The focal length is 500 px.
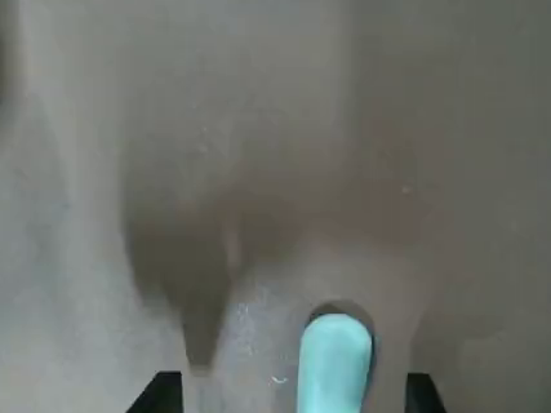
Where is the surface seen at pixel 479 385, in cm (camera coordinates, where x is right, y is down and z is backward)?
(6.6, 5.8, -15.4)

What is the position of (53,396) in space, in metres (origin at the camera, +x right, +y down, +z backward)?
(-0.076, 0.066, -0.176)

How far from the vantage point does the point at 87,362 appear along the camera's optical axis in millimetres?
170

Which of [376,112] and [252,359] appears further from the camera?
[252,359]

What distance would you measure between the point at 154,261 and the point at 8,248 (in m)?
0.046

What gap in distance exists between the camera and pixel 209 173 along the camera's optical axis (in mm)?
146

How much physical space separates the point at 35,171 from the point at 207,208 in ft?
0.169

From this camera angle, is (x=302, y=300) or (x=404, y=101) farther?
(x=302, y=300)

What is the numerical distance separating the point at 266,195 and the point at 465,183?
57 millimetres

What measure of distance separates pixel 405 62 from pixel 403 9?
13mm

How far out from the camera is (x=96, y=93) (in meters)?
0.145

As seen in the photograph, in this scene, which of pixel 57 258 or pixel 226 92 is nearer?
pixel 226 92

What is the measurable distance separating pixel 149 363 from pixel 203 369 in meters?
0.018

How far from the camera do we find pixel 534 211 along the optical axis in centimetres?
13.6

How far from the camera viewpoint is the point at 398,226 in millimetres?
143

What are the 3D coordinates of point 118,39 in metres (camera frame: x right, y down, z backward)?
(-0.042, -0.045, -0.140)

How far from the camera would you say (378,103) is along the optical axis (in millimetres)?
135

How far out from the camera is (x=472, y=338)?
0.149 m

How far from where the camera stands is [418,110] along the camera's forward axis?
133mm

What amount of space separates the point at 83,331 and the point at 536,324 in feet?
0.473

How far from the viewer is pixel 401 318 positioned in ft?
0.495
